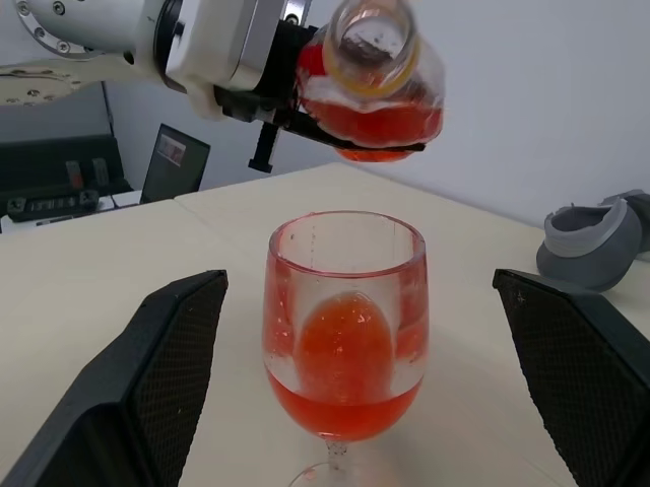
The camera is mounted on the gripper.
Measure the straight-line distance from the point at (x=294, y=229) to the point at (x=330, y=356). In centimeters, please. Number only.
5.8
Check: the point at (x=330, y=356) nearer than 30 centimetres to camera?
Yes
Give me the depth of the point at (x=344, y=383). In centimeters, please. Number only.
15.4
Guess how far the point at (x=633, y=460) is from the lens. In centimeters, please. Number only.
6.3
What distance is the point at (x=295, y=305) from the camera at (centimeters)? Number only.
15.4
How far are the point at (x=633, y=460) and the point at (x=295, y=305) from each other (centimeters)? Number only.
10.9
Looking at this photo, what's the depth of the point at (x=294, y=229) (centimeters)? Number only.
17.9
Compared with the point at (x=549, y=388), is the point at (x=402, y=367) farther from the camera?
Yes
